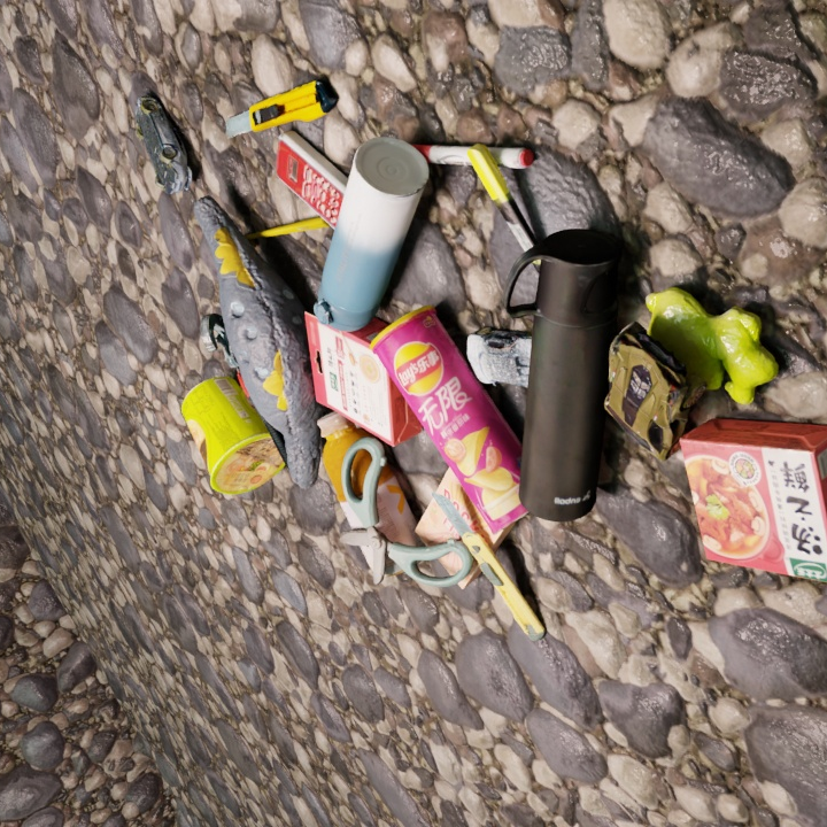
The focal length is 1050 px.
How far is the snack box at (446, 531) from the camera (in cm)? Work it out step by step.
Edges: (447, 469), (464, 588)
Actual span across the line of sight ≈ 12.3 cm
Span in the image = sqrt((464 - 447)^2 + (588 - 469)^2) = 120 px
Distance from the camera = focal length * actual span / span in the image = 1050 * 12.3 / 120 = 107.6 cm
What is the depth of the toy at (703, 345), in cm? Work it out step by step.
Edges: (650, 318), (778, 372)
Actual span across the line of sight ≈ 9.9 cm
Span in the image = sqrt((778 - 650)^2 + (372 - 318)^2) = 139 px
Distance from the camera = focal length * actual span / span in the image = 1050 * 9.9 / 139 = 74.8 cm
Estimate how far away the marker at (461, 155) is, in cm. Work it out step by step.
Edges: (424, 155), (535, 159)
Actual span across the line of sight ≈ 9.1 cm
Span in the image = sqrt((535 - 424)^2 + (159 - 155)^2) = 111 px
Distance from the camera = focal length * actual span / span in the image = 1050 * 9.1 / 111 = 86.1 cm
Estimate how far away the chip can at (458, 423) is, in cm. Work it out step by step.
Edges: (397, 320), (523, 516)
Actual span across the line of sight ≈ 21.5 cm
Span in the image = sqrt((523 - 397)^2 + (516 - 320)^2) = 233 px
Distance from the camera = focal length * actual span / span in the image = 1050 * 21.5 / 233 = 96.9 cm
